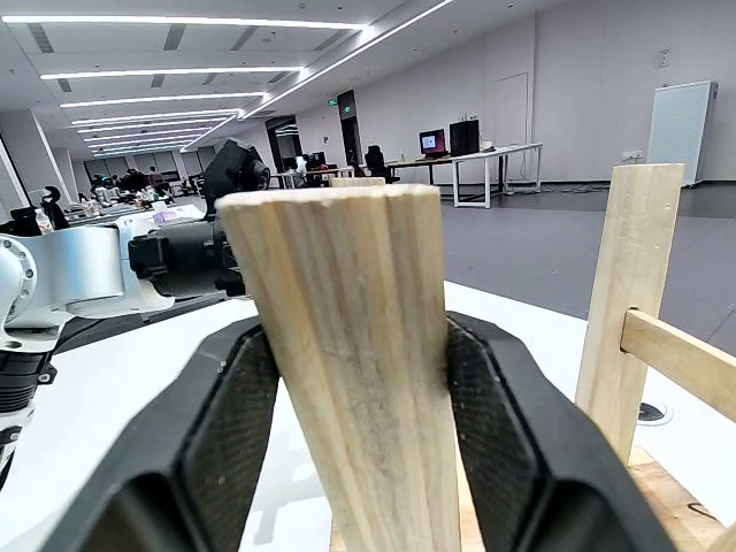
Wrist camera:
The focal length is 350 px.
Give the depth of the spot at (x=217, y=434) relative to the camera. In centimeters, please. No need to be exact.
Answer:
Close to 6 cm.
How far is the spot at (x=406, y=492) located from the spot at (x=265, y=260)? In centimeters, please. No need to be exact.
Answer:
My estimate is 7 cm.
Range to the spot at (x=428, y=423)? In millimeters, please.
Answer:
Its depth is about 91 mm.
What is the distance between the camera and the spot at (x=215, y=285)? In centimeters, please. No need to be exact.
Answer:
24 cm from the camera.
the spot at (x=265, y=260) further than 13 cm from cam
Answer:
Nope.
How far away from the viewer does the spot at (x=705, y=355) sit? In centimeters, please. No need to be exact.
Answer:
Close to 15 cm.
